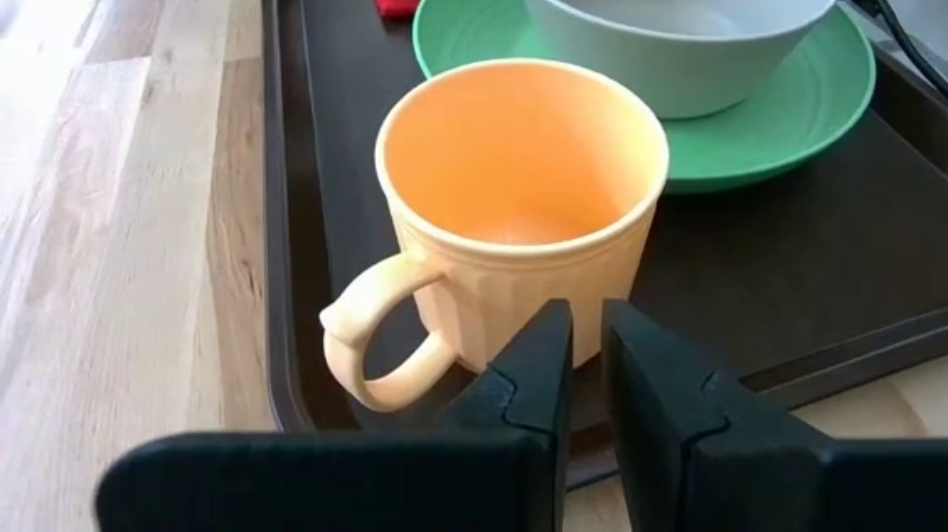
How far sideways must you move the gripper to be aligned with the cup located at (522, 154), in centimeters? left 1.8 cm
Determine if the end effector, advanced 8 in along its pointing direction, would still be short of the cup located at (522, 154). no
